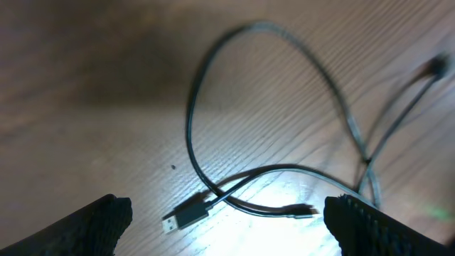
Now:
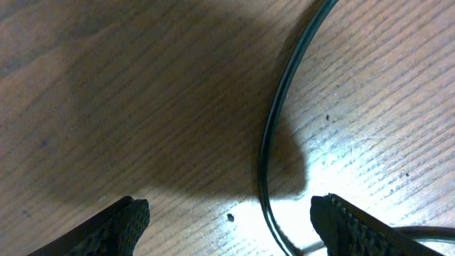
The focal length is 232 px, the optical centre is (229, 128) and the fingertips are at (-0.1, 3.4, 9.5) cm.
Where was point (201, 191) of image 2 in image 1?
[155, 152]
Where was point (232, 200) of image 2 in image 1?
[173, 156]
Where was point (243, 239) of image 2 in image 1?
[182, 181]
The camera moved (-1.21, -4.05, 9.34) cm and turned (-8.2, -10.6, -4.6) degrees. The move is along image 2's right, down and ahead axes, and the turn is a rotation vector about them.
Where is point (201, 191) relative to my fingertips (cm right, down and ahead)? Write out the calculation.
Same point in image 1: (155, 152)
Lens distortion: small
Without the rotation = (155, 152) rotated by (8.2, 10.6, 4.6) degrees = (200, 114)
Disparity in y = 114 - 191 = -77 px
Pixels from centre = 114 - 128 = -14 px
Depth = (focal length · move down - pixels from centre · move ahead) / disparity = (232 · (-4.05) - (-14) · 9.34) / (-77) = (-939.6 - (-130.76)) / (-77) = -808.84 / (-77) = 10.5 cm
Right of the camera = (x - centre x) · depth / focal length = (201 - 229) · 10.5 / 232 = -1.3 cm
Down from the camera = (y - centre y) · depth / focal length = (191 - 128) · 10.5 / 232 = 2.9 cm
Offset = (right, down, depth) - fingertips = (-1.3, 2.9, 10.5) - (-0.1, 3.4, 9.5) = (-1.2, -0.5, 1.0) cm
Between the fingers? maybe
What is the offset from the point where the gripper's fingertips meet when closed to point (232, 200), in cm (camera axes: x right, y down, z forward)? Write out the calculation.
Same point in image 1: (173, 156)
Lens distortion: small
Without the rotation = (173, 156) rotated by (8.2, 10.6, 4.6) degrees = (217, 120)
Disparity in y = 120 - 200 = -80 px
Pixels from centre = 120 - 128 = -8 px
Depth = (focal length · move down - pixels from centre · move ahead) / disparity = (232 · (-4.05) - (-8) · 9.34) / (-80) = (-939.6 - (-74.72)) / (-80) = -864.88 / (-80) = 10.8 cm
Right of the camera = (x - centre x) · depth / focal length = (232 - 229) · 10.8 / 232 = 0.1 cm
Down from the camera = (y - centre y) · depth / focal length = (200 - 128) · 10.8 / 232 = 3.4 cm
Offset = (right, down, depth) - fingertips = (0.1, 3.4, 10.8) - (-0.1, 3.4, 9.5) = (0.2, 0.0, 1.3) cm
Between the fingers? maybe
